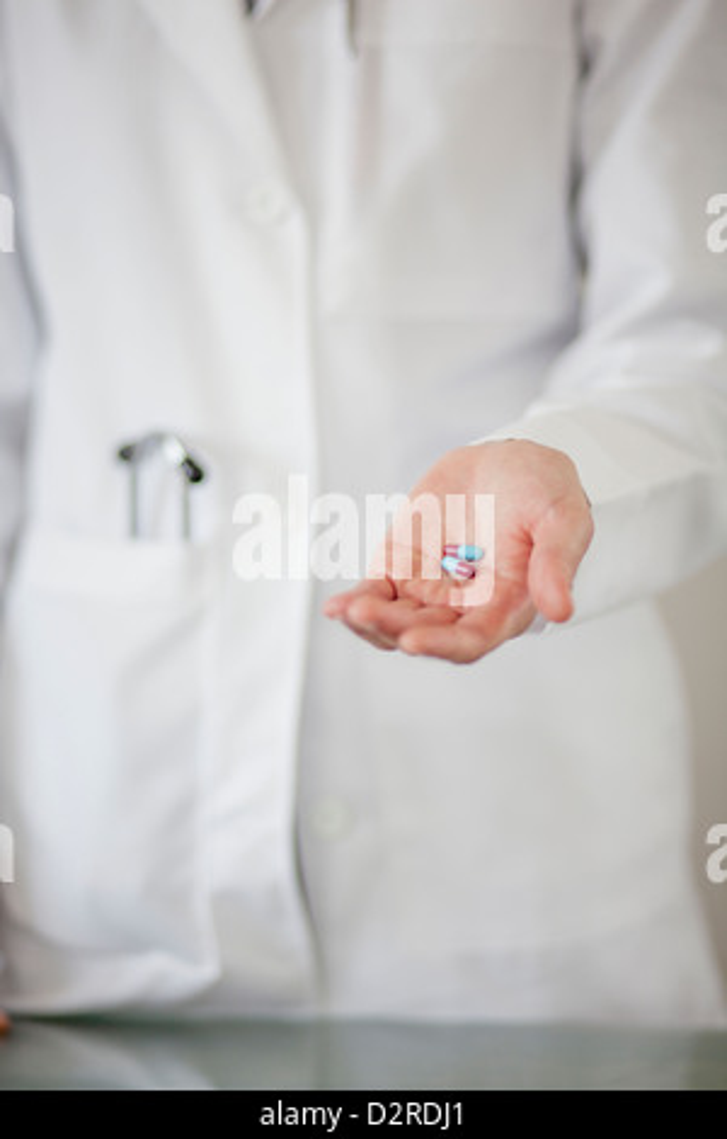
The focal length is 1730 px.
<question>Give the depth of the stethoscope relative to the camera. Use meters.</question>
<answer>1.099</answer>
